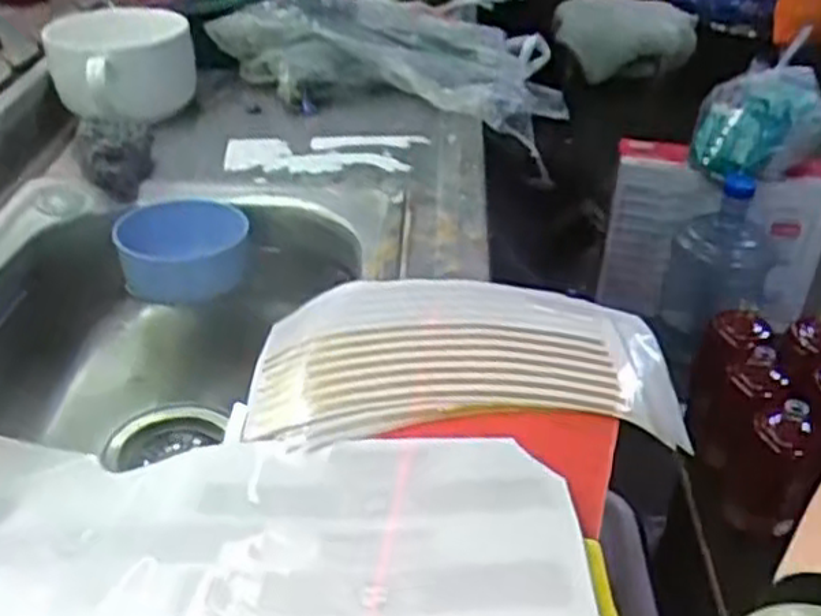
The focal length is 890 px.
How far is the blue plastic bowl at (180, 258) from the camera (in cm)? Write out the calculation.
Endpoints: (112, 241), (248, 242)
Real span ≈ 11.9 cm
Span in the image = √((248 - 112)² + (242 - 241)²) = 136 px
Distance from the camera = focal length · real span / span in the image = 890 · 11.9 / 136 = 77.9 cm
